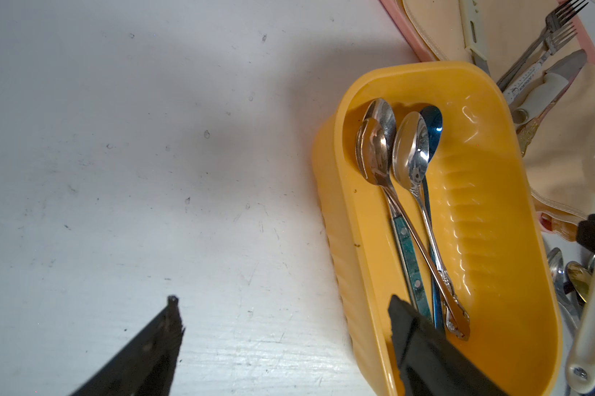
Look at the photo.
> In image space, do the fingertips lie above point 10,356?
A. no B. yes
B
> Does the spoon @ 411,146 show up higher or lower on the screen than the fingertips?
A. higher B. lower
A
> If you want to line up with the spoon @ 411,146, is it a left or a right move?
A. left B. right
B
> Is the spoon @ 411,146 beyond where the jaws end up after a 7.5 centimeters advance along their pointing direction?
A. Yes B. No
A
